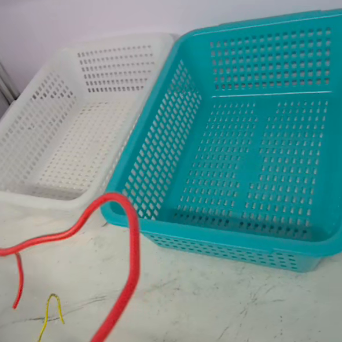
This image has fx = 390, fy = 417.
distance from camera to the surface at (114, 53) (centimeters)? The depth is 72 centimeters.
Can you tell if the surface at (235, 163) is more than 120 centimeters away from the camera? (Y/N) N
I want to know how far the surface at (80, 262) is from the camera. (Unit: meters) About 0.55 meters from the camera.
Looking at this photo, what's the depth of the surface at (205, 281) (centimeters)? 48 centimeters from the camera.
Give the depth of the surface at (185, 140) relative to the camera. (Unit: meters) It's roughly 0.62 meters from the lens.
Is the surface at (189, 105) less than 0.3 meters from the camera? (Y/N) N
